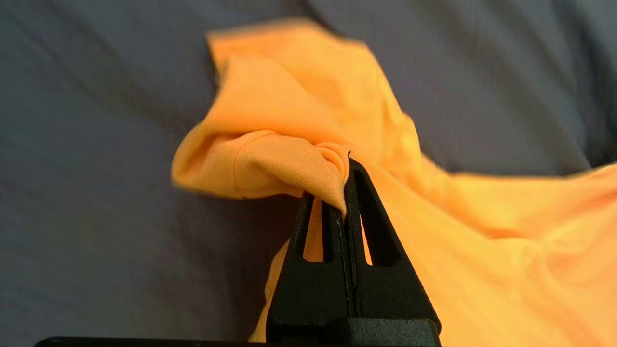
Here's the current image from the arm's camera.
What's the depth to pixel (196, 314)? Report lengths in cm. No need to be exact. Roughly 15 cm.
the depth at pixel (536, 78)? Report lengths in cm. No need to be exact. Roughly 30 cm.
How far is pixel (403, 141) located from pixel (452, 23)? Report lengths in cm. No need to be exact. Roughly 14 cm.
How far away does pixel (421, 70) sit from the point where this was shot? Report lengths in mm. Roughly 234 mm.
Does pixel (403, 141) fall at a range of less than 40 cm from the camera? Yes.
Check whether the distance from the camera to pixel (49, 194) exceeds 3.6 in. Yes.
